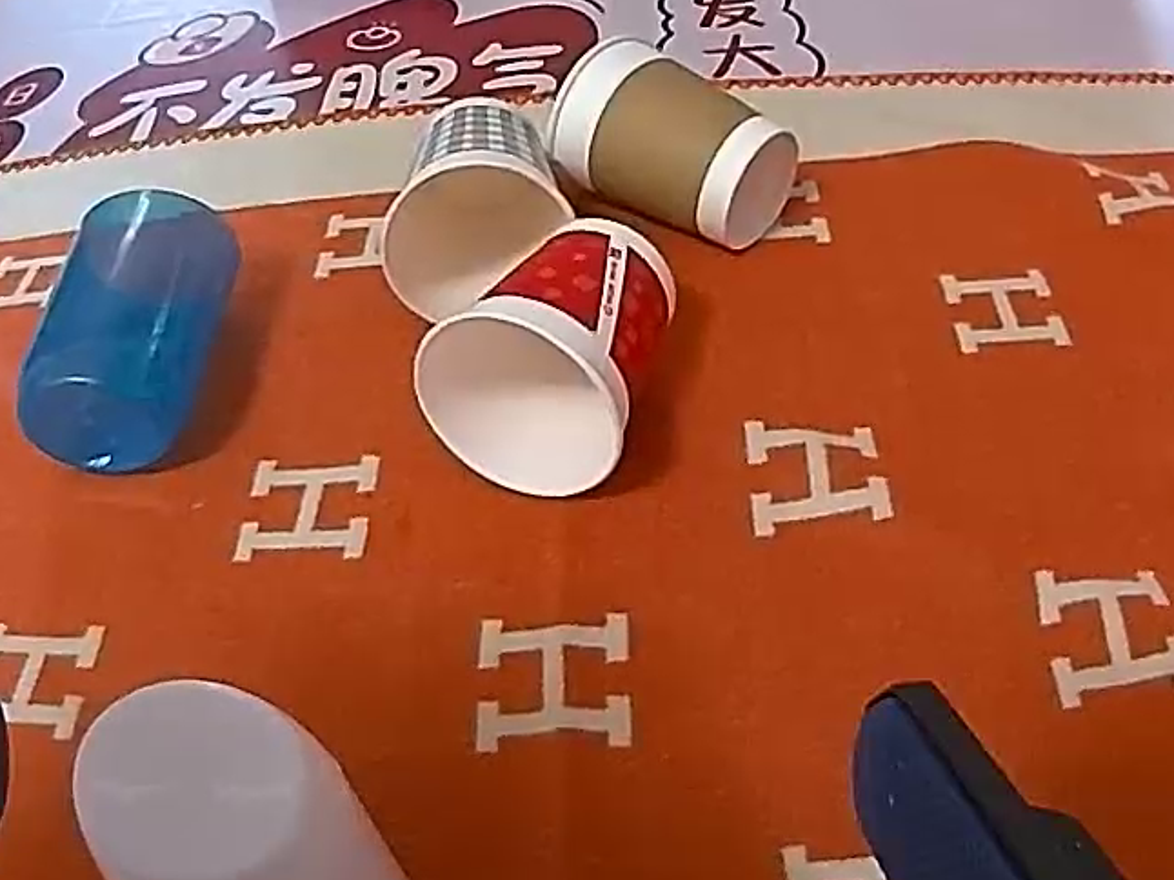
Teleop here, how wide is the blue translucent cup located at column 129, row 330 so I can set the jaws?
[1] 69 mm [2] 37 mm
[1]
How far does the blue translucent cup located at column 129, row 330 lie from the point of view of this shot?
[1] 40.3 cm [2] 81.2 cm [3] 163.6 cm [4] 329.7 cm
[1]
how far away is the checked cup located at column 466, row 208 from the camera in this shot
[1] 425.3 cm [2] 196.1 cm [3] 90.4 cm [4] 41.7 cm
[4]
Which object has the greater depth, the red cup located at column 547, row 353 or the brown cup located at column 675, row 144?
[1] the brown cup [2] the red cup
[1]
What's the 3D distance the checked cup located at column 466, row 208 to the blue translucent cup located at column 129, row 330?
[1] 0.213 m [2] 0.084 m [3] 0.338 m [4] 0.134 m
[4]
